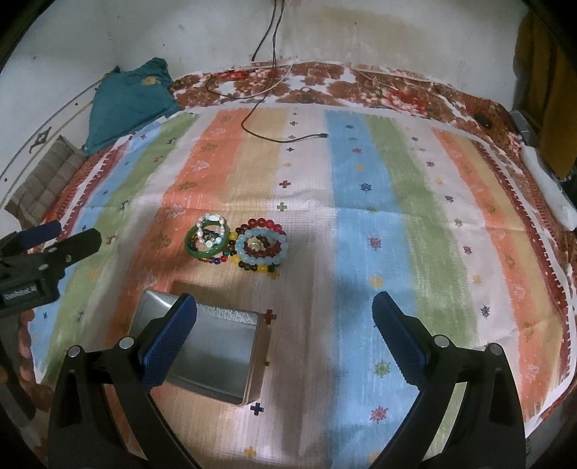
What is the depth value of the spot at pixel <393, 368>?
=> 208 millimetres
Give me the depth of the spot at pixel <383, 189>.
=> 370 millimetres
Farther one, the spot at pixel <186, 324> or the spot at pixel <148, 206>?
=> The spot at pixel <148, 206>
Estimate the distance from the camera to the spot at pixel <368, 200>.
=> 354 millimetres
From the camera, how far is the spot at pixel <416, 308>?
=> 251 millimetres
Determine the distance from the spot at pixel <368, 200> to the spot at pixel <383, 189>.
=> 48 millimetres
Camera-to-spot at pixel <263, 196> range?
=> 372 millimetres
